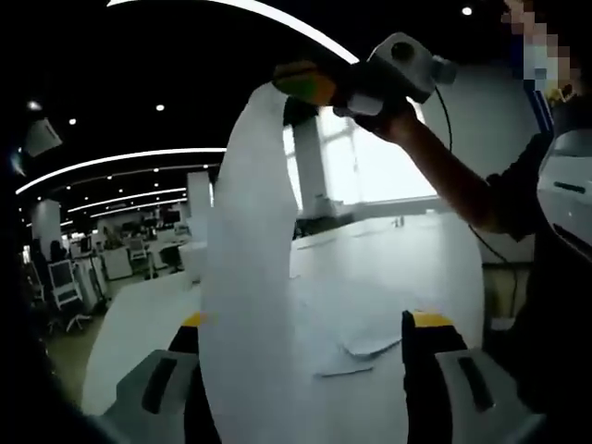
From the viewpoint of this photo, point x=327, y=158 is 10.2 feet away.
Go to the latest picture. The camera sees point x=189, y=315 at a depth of 1.3 feet.
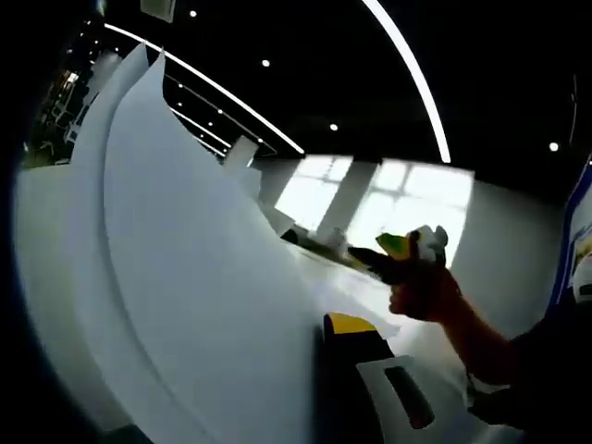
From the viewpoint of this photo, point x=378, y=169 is 10.7 feet away.
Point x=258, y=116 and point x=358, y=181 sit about 8.3 feet from each other.
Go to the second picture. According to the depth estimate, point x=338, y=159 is 13.4 feet from the camera.
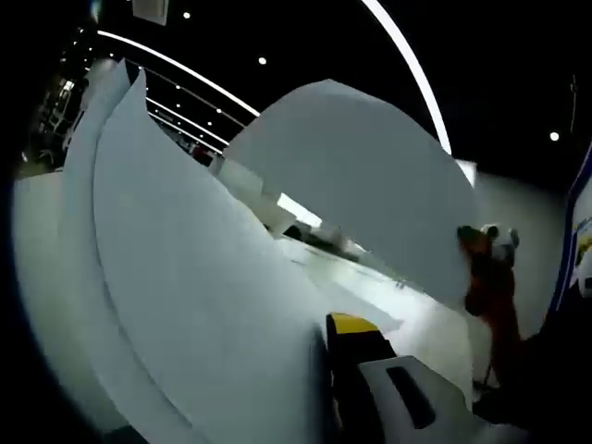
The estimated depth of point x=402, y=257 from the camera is 0.5 feet.
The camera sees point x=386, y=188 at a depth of 0.5 feet.
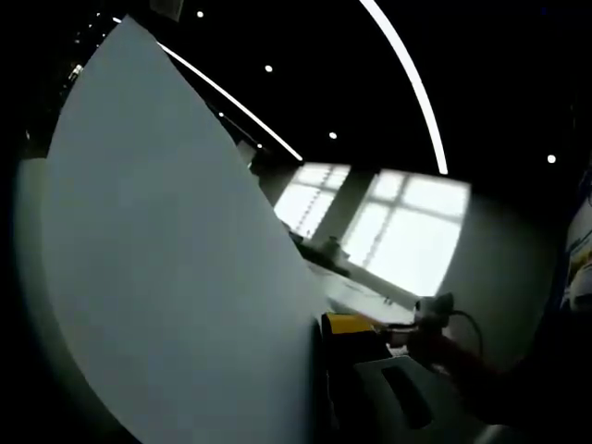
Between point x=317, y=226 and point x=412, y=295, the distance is 6.9 feet.
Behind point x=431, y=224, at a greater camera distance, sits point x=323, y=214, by 4.5 feet.
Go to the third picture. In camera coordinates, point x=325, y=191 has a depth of 0.5 feet.
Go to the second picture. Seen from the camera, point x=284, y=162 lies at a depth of 18.5 feet.
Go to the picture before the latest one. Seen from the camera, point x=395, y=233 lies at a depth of 0.5 feet.
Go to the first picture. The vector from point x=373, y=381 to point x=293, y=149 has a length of 12.6 feet.
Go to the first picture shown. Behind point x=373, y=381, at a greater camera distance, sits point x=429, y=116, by 5.4 feet.
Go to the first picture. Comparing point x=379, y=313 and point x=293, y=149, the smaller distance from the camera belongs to point x=379, y=313.
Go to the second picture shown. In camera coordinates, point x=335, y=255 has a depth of 8.6 feet.
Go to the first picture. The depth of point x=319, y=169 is 10.6 feet.
